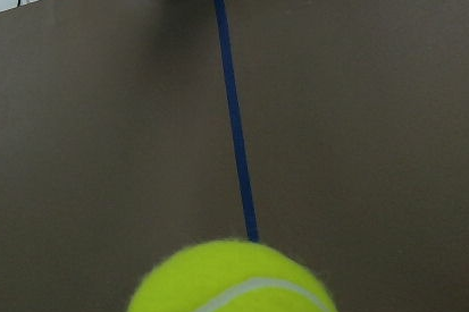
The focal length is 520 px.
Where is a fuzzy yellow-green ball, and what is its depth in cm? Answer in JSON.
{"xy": [223, 296], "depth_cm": 13.4}
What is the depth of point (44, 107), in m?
0.574
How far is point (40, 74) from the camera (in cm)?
58.6
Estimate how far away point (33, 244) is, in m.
0.544
